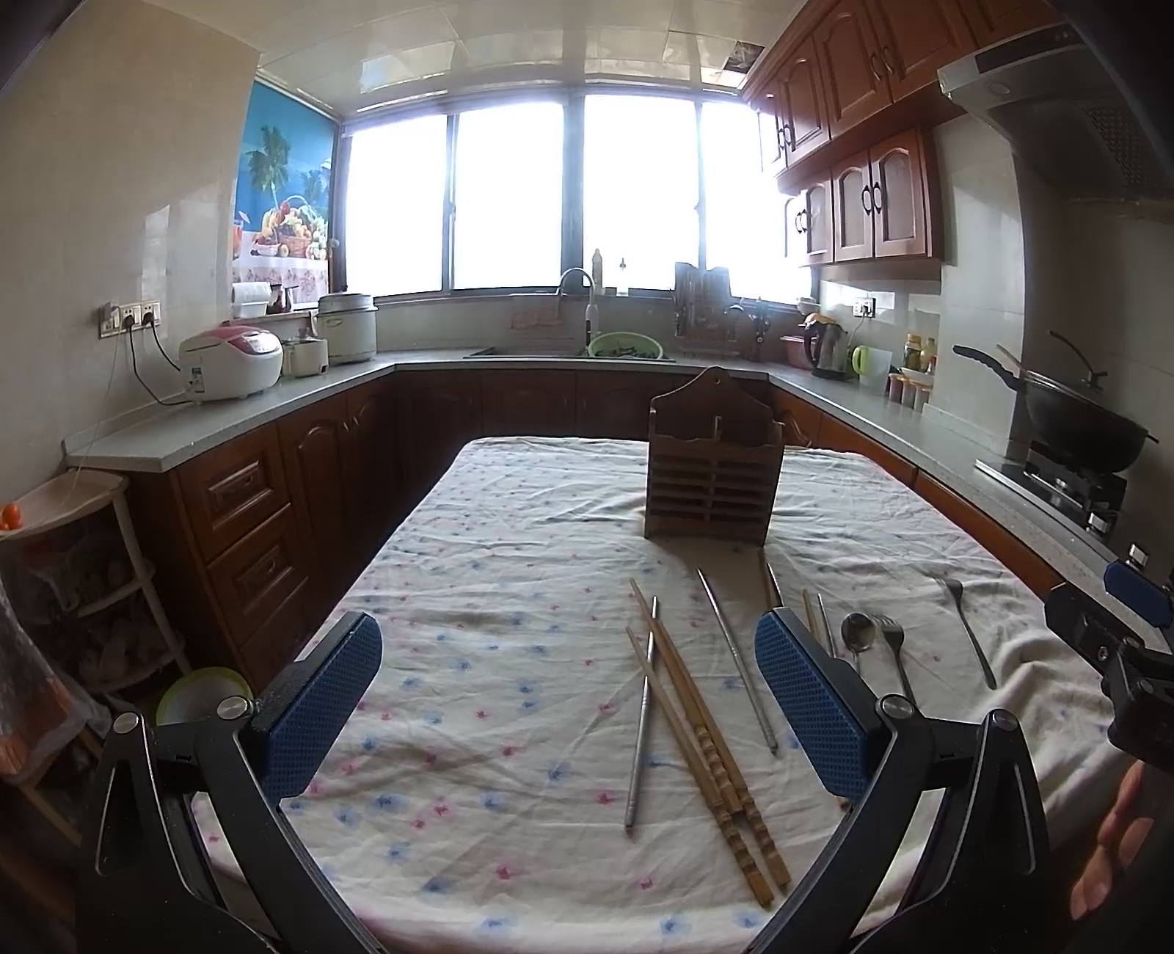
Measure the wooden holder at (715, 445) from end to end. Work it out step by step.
Actual size ≈ 19.1 cm
Endpoints: (708, 536), (721, 368)
Size in pixels = sqrt((721 - 708)^2 + (536 - 368)^2) = 169 px
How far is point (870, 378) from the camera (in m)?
1.316
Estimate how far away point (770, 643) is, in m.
0.098
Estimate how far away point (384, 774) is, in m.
0.213
